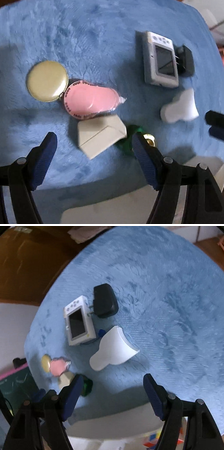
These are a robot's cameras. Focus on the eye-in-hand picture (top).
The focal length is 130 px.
check: width of the beige wedge-shaped box at [100, 137] < 9.2 cm? Answer: Yes
In this picture, how far from the camera is the beige wedge-shaped box at [100, 137]? Answer: 14.6 cm
Okay, and how long is the beige wedge-shaped box at [100, 137]? Answer: 5.8 cm
